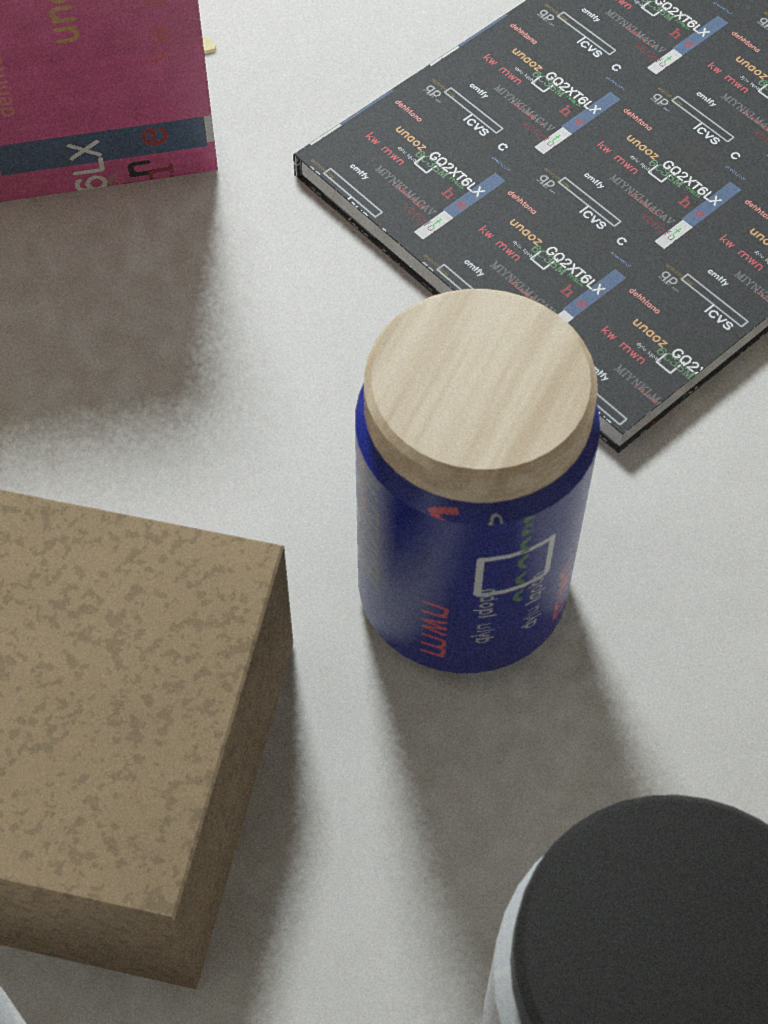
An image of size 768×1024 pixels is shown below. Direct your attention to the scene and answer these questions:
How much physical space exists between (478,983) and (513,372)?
0.173 m

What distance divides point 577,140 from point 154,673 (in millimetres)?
281

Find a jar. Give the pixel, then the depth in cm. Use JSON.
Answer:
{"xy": [472, 477], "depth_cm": 43.5}

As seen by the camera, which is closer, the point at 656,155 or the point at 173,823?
the point at 173,823

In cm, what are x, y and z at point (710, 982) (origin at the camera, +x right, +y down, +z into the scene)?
(6.6, 9.6, 34.7)

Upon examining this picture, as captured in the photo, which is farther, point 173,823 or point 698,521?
point 698,521

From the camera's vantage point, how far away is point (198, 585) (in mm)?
476

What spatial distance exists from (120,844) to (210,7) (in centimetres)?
37.9

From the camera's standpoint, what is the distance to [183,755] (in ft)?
1.476

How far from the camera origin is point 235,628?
46.9 centimetres

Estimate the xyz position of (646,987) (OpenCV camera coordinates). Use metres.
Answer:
(0.053, 0.097, 0.347)

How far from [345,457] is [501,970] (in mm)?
240

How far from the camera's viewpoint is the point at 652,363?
579 millimetres

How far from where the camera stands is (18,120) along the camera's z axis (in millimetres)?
598

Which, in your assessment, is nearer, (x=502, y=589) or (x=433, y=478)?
(x=433, y=478)

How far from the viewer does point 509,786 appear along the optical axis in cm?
51.3

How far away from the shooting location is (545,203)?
615 millimetres

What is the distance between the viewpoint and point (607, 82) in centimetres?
64.6
